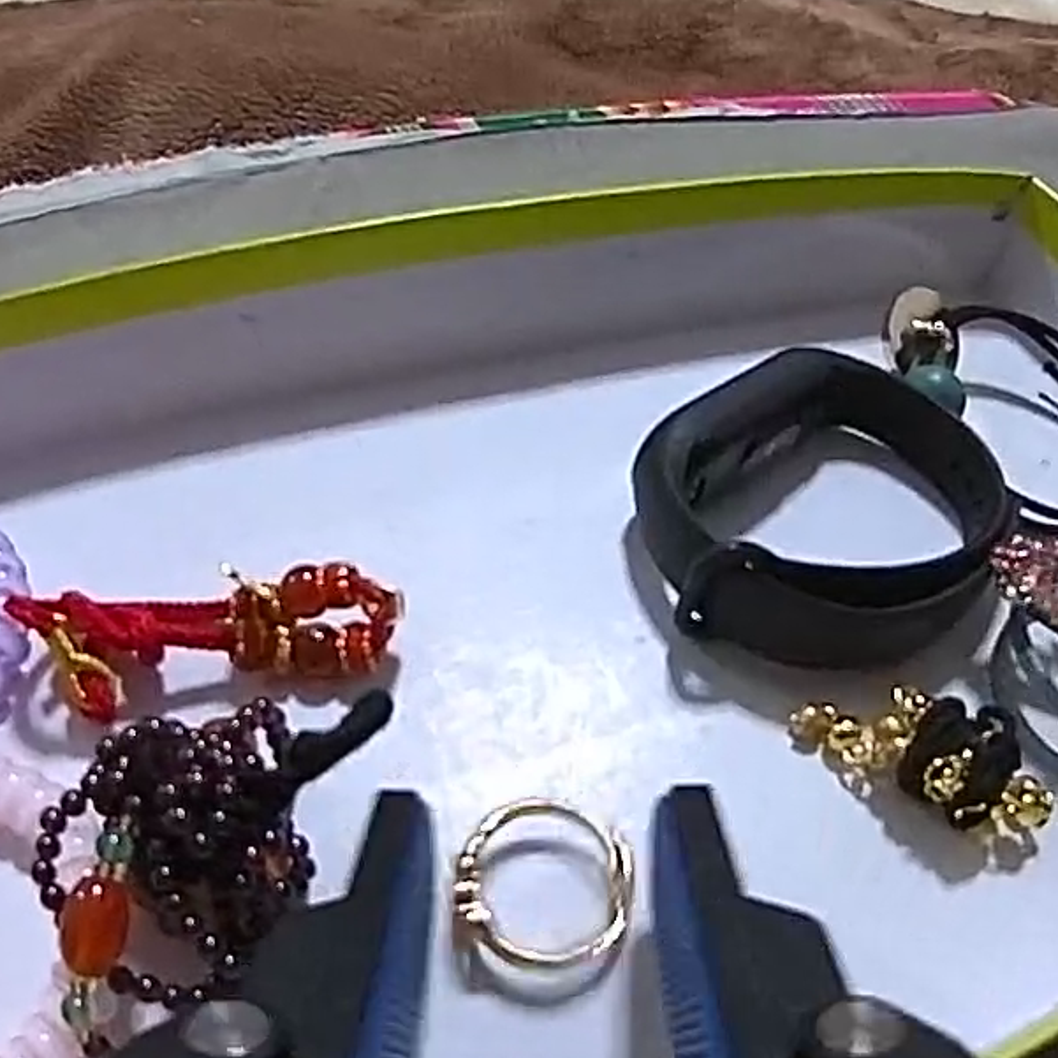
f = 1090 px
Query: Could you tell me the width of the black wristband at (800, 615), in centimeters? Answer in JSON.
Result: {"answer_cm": 5.7}
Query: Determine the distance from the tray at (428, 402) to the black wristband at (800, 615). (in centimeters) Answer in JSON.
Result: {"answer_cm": 8.1}
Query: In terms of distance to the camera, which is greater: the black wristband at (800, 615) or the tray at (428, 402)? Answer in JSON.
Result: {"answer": "tray"}
